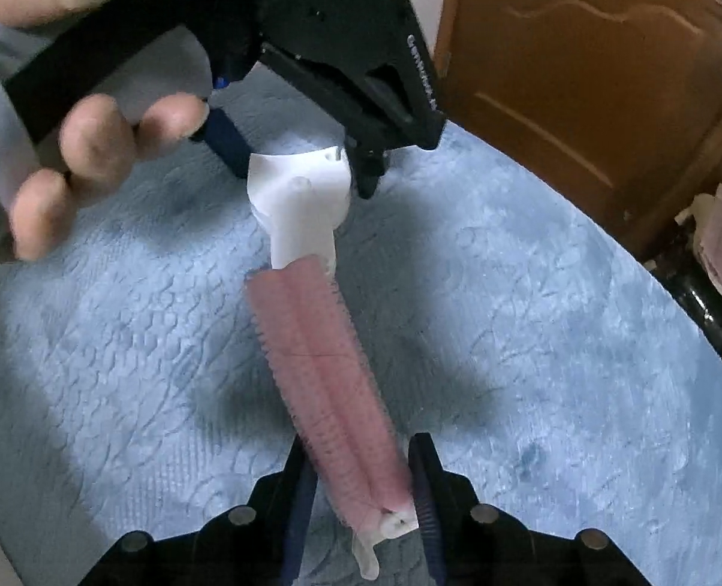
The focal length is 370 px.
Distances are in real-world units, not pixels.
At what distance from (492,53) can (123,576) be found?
1.282m

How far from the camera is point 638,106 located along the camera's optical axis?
684mm

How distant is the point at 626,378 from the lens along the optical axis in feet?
0.500

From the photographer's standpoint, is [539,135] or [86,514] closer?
[86,514]

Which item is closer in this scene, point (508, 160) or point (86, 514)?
point (86, 514)

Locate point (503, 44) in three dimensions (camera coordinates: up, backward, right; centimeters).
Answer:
(77.4, -87.6, 41.6)

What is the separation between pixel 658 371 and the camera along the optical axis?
0.506 ft

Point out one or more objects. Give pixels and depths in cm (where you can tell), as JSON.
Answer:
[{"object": "blue quilted mat", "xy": [568, 345], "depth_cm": 16.0}, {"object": "wooden door", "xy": [568, 46]}, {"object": "pink bristled hair-roller clip", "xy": [325, 387], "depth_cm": 11.0}]

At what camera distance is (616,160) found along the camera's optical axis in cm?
84.6

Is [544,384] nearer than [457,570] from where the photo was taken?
No

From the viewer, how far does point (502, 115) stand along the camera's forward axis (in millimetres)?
1070

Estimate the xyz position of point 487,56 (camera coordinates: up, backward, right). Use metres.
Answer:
(0.765, -0.946, 0.386)

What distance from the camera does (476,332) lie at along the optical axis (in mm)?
162

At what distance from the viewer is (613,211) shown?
957 millimetres

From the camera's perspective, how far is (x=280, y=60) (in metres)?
0.109

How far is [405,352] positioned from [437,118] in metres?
0.097

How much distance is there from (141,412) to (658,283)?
0.301 metres
